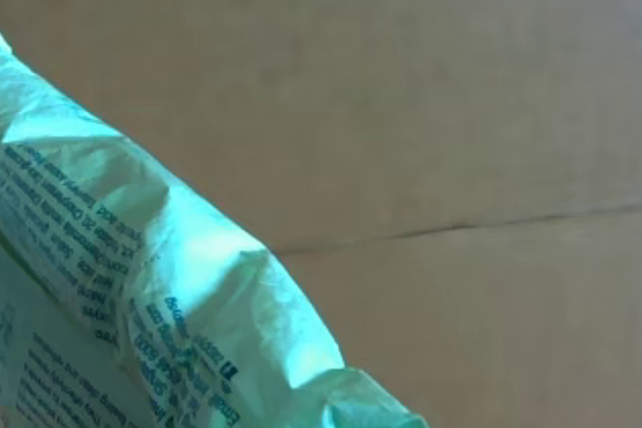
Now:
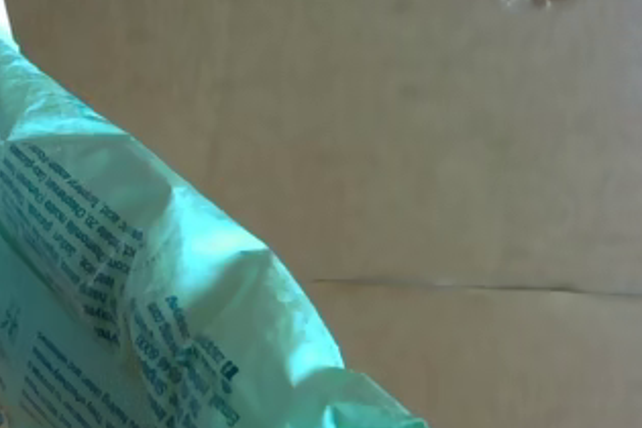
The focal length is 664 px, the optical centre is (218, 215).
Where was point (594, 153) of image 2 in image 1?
[453, 99]
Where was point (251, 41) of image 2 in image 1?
[119, 58]
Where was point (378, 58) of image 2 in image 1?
[234, 51]
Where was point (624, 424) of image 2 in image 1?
[548, 341]
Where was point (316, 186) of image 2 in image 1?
[211, 176]
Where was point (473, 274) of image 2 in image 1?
[373, 228]
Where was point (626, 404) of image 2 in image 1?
[545, 322]
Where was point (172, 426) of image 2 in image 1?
on the gripper
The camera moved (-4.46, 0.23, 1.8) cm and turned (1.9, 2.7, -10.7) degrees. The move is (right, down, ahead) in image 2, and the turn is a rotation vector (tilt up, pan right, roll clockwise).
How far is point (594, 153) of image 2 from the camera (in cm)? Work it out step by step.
Match in image 1: (453, 99)
Lens distortion: small
Corrected for the turn = (453, 99) rotated by (-1.9, -2.7, 10.7) degrees = (433, 165)
Shift in x = 433 - 594 = -161 px
Pixels from centre = 433 - 218 = 215 px
Depth = (focal length * move right - pixels from centre * move ahead) / shift = (664 * (-4.46) - 215 * 1.8) / (-161) = (-2961.44 - 387) / (-161) = -3348.44 / (-161) = 20.8 cm
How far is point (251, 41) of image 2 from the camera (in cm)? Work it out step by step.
Match in image 1: (119, 58)
Lens distortion: small
Corrected for the turn = (119, 58) rotated by (-1.9, -2.7, 10.7) degrees = (117, 61)
Shift in x = 117 - 251 = -134 px
Pixels from centre = 117 - 218 = -101 px
Depth = (focal length * move right - pixels from centre * move ahead) / shift = (664 * (-4.46) - (-101) * 1.8) / (-134) = (-2961.44 - (-181.8)) / (-134) = -2779.64 / (-134) = 20.7 cm
